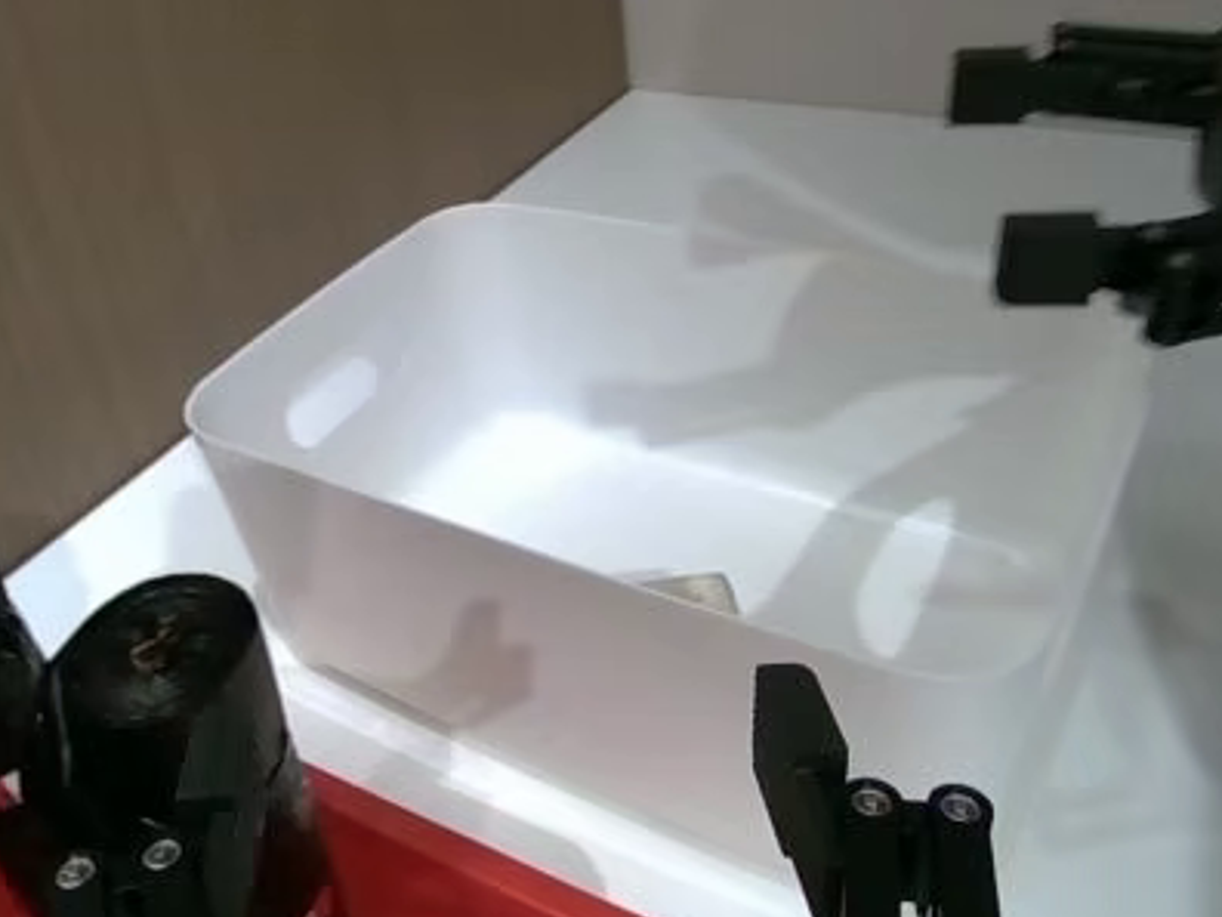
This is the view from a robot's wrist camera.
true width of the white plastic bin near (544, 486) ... 29.3 cm
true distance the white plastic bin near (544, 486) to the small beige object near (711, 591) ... 14.0 cm
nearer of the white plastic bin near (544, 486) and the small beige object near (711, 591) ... the small beige object
